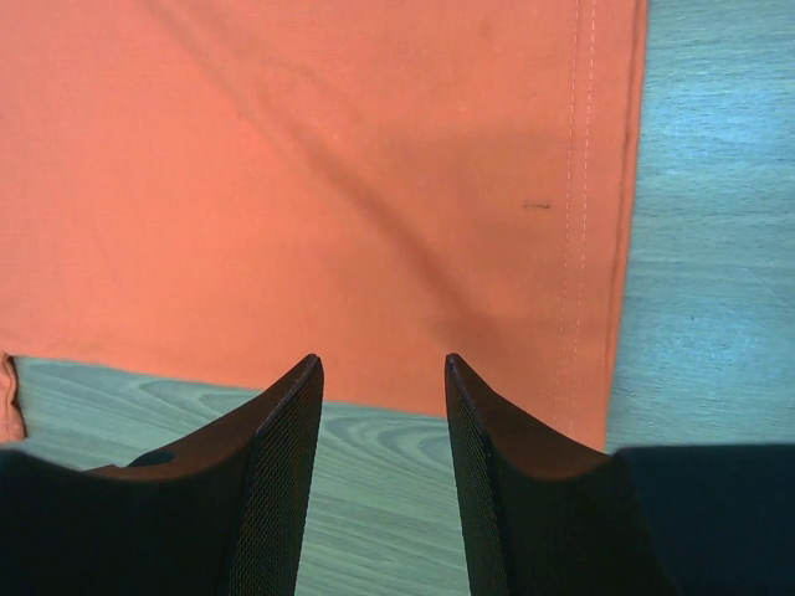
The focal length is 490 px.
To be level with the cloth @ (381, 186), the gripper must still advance 8.9 centimeters.
